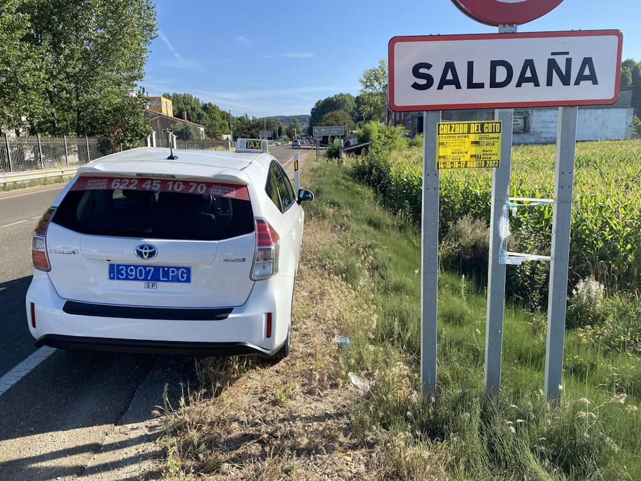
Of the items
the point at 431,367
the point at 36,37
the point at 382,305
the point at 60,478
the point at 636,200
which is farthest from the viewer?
the point at 36,37

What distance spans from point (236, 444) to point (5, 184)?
832 inches

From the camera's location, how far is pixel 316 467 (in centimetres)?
246

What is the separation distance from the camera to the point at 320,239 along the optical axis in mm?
7633

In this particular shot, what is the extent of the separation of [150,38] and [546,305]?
3430 centimetres

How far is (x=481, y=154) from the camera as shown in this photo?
2705mm

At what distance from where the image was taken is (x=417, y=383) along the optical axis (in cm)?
332

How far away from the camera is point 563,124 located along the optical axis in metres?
2.71

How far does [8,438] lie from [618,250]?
6.62 meters

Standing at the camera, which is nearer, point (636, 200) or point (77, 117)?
point (636, 200)

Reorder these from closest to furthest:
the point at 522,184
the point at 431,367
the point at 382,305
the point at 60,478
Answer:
the point at 60,478, the point at 431,367, the point at 382,305, the point at 522,184

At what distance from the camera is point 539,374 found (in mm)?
3611

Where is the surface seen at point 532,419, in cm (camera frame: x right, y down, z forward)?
(125, 106, 263)

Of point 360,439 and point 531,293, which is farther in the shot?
point 531,293

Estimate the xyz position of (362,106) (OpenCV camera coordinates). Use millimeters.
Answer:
(5779, -18394, 61250)

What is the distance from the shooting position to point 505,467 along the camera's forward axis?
236 cm

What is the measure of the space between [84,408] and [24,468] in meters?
0.63

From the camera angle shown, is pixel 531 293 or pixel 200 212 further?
pixel 531 293

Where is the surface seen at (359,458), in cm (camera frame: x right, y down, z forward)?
(22, 123, 251)

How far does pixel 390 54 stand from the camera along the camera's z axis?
2.67 m

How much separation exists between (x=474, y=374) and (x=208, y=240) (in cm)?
222

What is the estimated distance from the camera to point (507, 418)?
104 inches

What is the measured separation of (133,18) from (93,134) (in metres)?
8.28
